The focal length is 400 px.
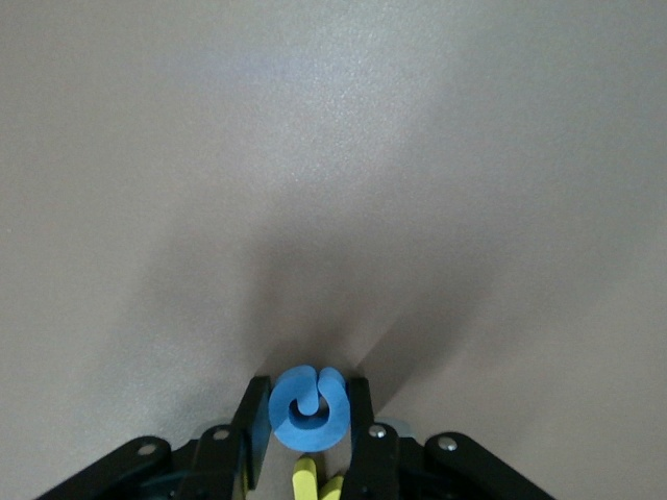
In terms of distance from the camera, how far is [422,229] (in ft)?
0.490

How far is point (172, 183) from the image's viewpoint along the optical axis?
0.146 metres

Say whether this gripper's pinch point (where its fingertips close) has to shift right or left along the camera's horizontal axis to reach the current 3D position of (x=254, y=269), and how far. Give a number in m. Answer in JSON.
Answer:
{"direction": "left", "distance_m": 0.019}

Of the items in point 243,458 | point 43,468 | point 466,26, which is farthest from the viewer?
point 43,468

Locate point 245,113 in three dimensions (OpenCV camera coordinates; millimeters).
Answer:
(-32, -49, 143)

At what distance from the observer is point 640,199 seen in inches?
5.83

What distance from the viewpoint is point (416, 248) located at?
150mm

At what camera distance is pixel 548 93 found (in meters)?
0.143

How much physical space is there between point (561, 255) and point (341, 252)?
0.083 m

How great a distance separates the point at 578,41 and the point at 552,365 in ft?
0.393

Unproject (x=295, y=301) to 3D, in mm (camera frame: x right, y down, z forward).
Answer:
(-15, 19, 153)

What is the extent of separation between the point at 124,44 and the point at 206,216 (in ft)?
0.215

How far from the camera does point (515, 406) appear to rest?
15.9cm

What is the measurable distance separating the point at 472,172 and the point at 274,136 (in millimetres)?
73

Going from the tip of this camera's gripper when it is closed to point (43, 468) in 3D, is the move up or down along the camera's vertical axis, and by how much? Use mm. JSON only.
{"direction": "down", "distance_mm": 28}

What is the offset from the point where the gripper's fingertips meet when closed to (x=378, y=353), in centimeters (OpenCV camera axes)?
(2.7, -2.0, -0.8)

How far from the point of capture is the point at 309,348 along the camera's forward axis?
0.156 m

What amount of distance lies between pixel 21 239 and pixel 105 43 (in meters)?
0.078

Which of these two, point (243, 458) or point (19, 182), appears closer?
point (243, 458)

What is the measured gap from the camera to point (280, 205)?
148mm

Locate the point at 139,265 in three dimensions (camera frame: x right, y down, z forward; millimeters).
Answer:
(-74, 5, 151)

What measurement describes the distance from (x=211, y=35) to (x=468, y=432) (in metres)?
0.178

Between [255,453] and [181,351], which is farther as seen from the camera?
[181,351]

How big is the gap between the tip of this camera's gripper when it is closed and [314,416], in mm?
11

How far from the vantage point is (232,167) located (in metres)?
0.146

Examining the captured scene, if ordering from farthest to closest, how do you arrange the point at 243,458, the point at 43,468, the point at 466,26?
the point at 43,468, the point at 466,26, the point at 243,458
